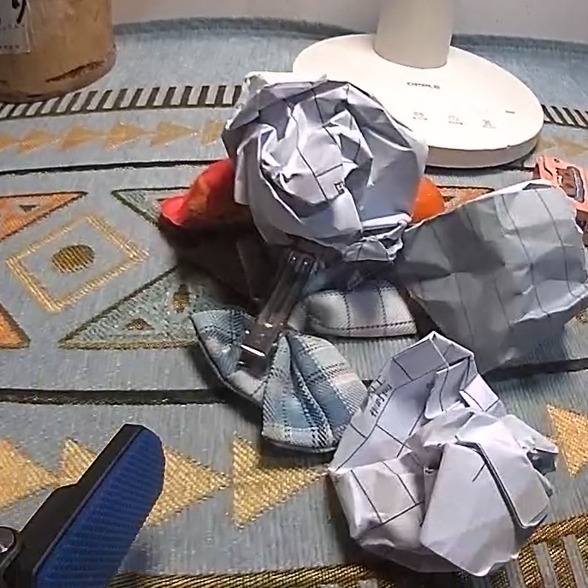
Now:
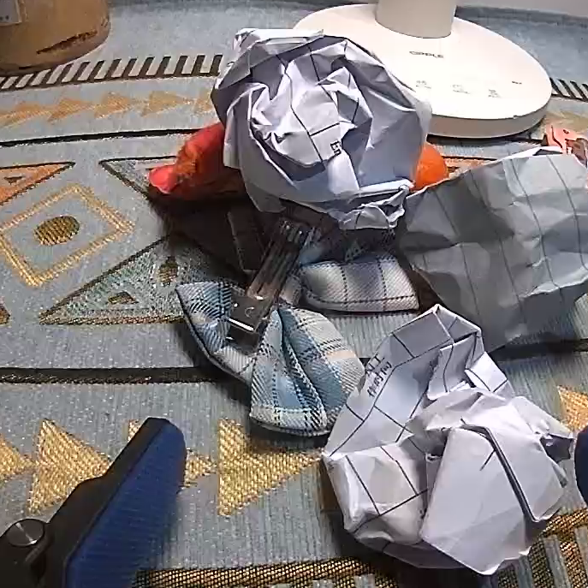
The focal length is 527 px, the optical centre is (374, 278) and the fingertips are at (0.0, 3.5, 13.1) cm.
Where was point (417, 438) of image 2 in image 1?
[415, 453]
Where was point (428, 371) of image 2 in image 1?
[425, 392]
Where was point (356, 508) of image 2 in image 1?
[360, 518]
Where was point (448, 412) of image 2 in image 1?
[444, 429]
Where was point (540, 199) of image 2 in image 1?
[529, 232]
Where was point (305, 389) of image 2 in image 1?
[313, 410]
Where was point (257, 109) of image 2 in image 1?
[266, 151]
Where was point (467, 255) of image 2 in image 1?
[461, 284]
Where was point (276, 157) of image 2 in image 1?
[285, 195]
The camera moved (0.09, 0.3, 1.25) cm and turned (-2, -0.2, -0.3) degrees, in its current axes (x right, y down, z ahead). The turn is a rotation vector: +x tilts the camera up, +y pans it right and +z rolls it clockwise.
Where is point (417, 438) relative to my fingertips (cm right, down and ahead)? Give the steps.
Same point in image 1: (415, 453)
Lens distortion: small
Without the rotation = (415, 453) rotated by (2, 0.2, 0.3) degrees = (416, 433)
Disparity in y = 433 − 438 = -5 px, too small to triangulate
Estimated depth ≈ 11.3 cm
Right of the camera = (x − centre x) × depth ÷ focal length = (417 − 374) × 11.3 ÷ 527 = 0.9 cm
Down from the camera = (y − centre y) × depth ÷ focal length = (438 − 278) × 11.3 ÷ 527 = 3.4 cm
Offset = (right, down, depth) − fingertips = (0.9, 3.4, 11.3) − (0.0, 3.5, 13.1) = (0.9, -0.1, -1.8) cm
Between the fingers? yes
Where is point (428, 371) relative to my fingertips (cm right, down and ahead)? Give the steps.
Same point in image 1: (425, 392)
Lens distortion: small
Without the rotation = (425, 392) rotated by (2, 0.2, 0.3) degrees = (426, 373)
Disparity in x = 426 − 428 = -2 px, too small to triangulate
Estimated depth ≈ 13.1 cm
Right of the camera = (x − centre x) × depth ÷ focal length = (428 − 374) × 13.1 ÷ 527 = 1.3 cm
Down from the camera = (y − centre y) × depth ÷ focal length = (371 − 278) × 13.1 ÷ 527 = 2.3 cm
Offset = (right, down, depth) − fingertips = (1.3, 2.3, 13.1) − (0.0, 3.5, 13.1) = (1.3, -1.2, 0.0) cm
Between the fingers? maybe
